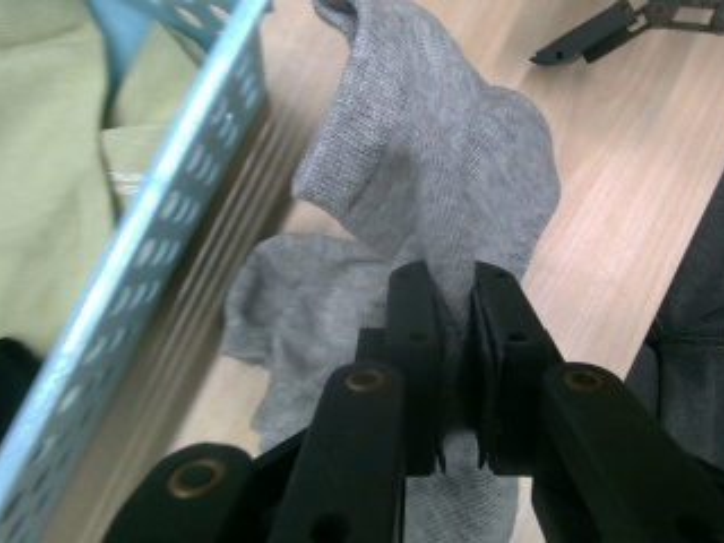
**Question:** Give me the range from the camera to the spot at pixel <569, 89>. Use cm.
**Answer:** 21.1 cm

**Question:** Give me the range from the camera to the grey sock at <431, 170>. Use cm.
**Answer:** 11.6 cm

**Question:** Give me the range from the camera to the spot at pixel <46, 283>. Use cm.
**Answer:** 17.9 cm

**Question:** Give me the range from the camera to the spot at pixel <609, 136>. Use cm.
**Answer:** 21.3 cm

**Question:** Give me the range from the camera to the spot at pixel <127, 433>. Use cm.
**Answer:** 19.2 cm

